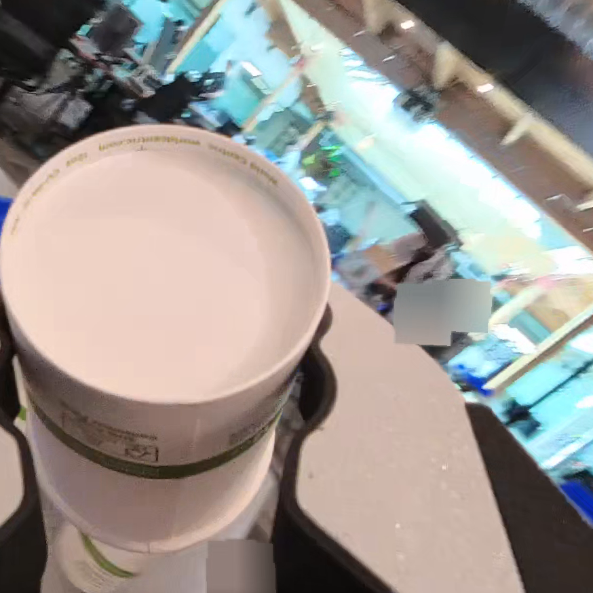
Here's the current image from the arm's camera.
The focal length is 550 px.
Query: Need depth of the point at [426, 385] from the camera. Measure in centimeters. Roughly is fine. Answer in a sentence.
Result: The point at [426, 385] has a depth from the camera of 10 cm.
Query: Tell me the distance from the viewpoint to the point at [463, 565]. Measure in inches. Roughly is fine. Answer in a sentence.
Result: The distance from the camera to the point at [463, 565] is 3 in.
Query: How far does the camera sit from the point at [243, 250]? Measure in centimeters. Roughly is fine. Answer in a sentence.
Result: The point at [243, 250] sits 11 cm from the camera.
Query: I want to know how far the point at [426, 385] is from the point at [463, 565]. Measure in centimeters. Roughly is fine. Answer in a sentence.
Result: The vector from the point at [426, 385] to the point at [463, 565] has a length of 3 cm.
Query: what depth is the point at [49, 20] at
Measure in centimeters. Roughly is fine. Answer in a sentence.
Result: The point at [49, 20] lies at roughly 274 cm from the camera.
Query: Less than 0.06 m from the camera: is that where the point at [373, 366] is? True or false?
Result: false
